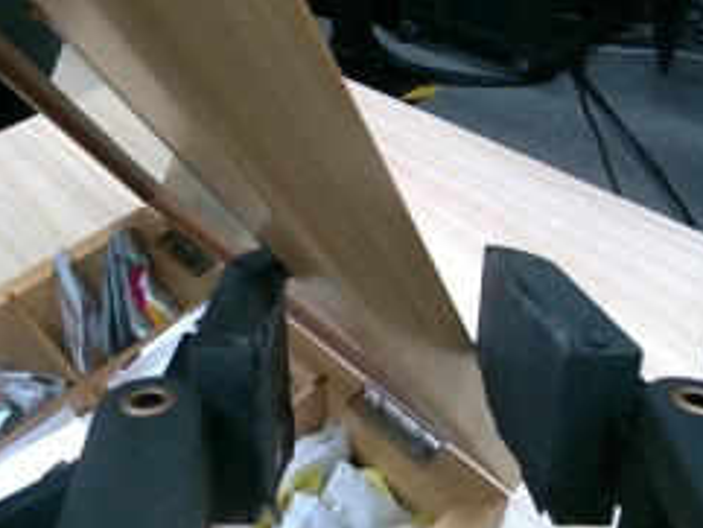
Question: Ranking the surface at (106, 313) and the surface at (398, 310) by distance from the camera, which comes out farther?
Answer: The surface at (106, 313)

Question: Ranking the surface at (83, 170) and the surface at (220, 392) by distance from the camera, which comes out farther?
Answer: The surface at (83, 170)

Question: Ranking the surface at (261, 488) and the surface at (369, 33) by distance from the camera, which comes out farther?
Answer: The surface at (369, 33)

